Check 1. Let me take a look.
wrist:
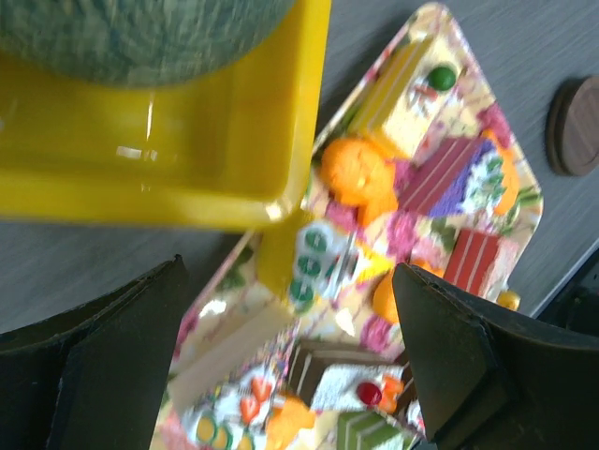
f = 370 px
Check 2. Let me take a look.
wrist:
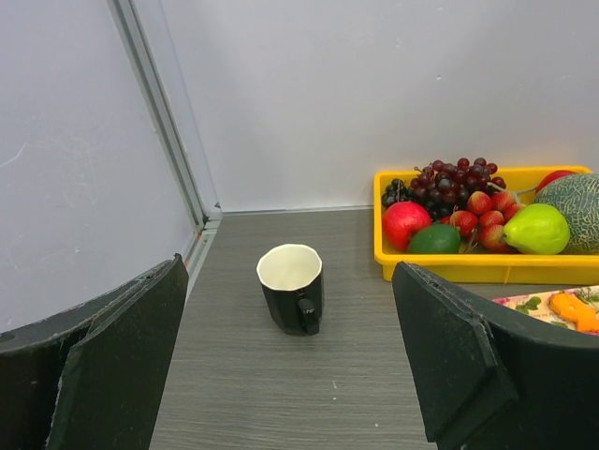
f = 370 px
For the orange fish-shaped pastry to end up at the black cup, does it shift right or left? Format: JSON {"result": "left"}
